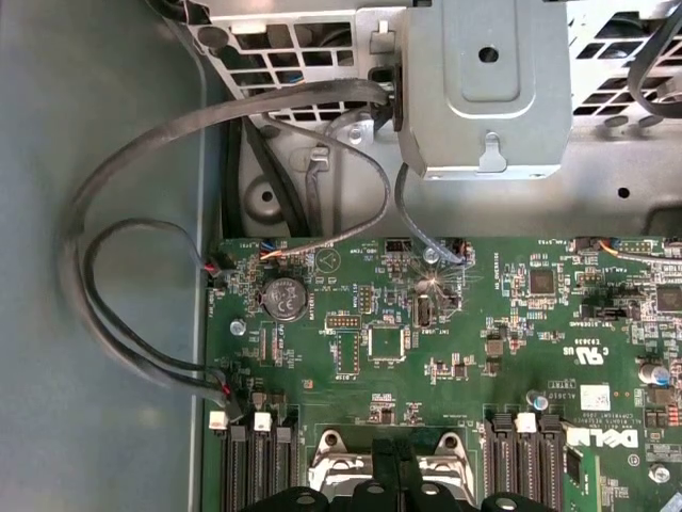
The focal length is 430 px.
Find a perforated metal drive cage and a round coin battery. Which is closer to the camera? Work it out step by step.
Perforated metal drive cage: at (364, 21), depth ≈ 14.0 cm
Round coin battery: at (282, 299), depth ≈ 20.2 cm
Compare the depths: 14.0 < 20.2
Closer: perforated metal drive cage
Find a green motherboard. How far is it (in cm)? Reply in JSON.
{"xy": [426, 352], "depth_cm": 20.1}
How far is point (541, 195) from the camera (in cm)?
21.8
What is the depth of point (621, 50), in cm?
15.6
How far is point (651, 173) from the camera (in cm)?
21.5
